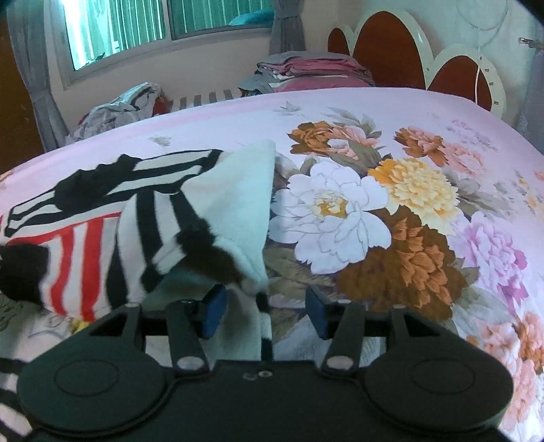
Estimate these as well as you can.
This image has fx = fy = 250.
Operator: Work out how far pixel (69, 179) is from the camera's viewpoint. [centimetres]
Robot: about 30.9 cm
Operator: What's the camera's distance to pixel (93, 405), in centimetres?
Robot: about 3.4 cm
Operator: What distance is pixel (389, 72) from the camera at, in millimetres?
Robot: about 998 mm
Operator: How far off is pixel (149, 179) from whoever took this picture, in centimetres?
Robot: about 28.7 cm
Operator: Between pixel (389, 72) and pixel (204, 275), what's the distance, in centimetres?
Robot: about 136.3 cm
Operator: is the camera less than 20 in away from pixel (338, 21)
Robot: no
